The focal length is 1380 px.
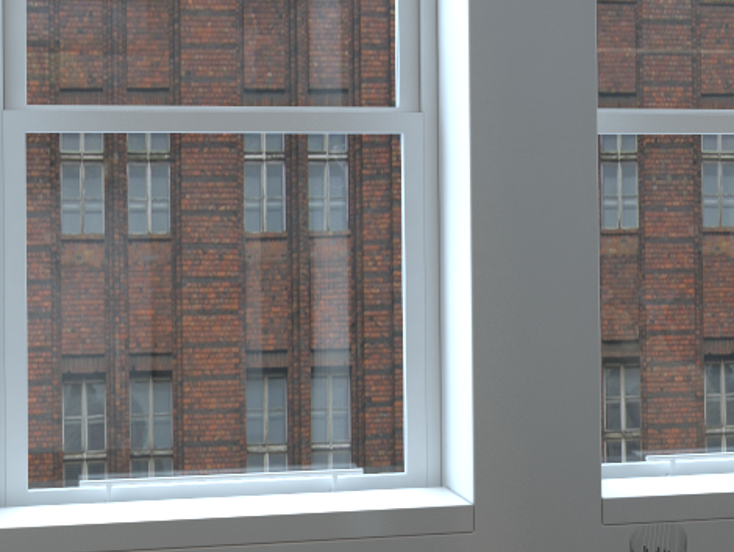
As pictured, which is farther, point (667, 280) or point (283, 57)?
point (667, 280)

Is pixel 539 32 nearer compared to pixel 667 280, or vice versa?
pixel 539 32

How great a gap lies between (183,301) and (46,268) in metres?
0.42

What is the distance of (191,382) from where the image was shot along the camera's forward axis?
4.23 m

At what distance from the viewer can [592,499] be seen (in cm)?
417

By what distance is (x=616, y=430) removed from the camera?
454 centimetres

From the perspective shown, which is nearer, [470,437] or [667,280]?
[470,437]

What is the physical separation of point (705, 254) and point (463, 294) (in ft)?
3.11

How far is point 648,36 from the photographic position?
4.56 m

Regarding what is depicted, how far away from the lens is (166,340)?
4205 millimetres

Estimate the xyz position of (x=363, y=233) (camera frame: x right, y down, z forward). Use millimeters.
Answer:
(-13, -133, 4330)

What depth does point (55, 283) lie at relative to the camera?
412 centimetres

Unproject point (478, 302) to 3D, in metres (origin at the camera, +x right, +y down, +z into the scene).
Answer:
(0.33, 0.08, 4.07)

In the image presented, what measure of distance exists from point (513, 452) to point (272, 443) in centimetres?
74

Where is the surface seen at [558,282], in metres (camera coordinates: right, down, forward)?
(0.56, 0.02, 4.13)

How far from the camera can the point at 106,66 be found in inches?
164

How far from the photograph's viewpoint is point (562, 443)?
4146 mm

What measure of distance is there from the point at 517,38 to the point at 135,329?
56.6 inches

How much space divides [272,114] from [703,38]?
4.86ft

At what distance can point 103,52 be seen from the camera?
4166 mm

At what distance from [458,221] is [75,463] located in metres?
1.36
